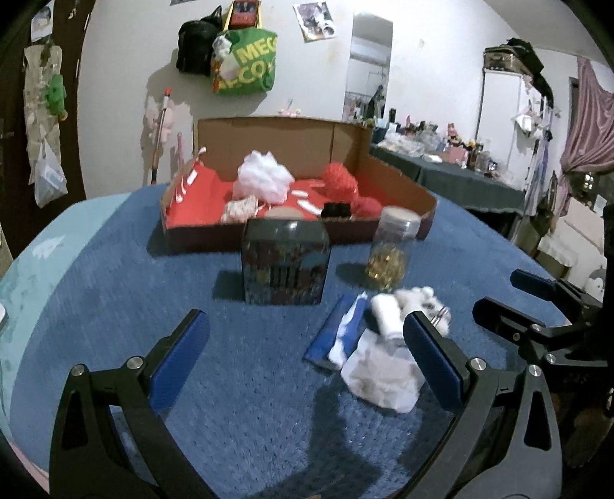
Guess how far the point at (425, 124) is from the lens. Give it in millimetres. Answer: Depth: 1281 mm.
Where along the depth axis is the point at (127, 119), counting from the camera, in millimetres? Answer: Its depth is about 940 mm.
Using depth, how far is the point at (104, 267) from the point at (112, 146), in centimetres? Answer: Approximately 136.5 cm.
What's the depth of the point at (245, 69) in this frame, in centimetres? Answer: I'd say 88.8 cm.
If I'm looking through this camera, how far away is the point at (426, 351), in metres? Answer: Roughly 0.080 m from the viewpoint.
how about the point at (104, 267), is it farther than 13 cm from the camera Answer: yes
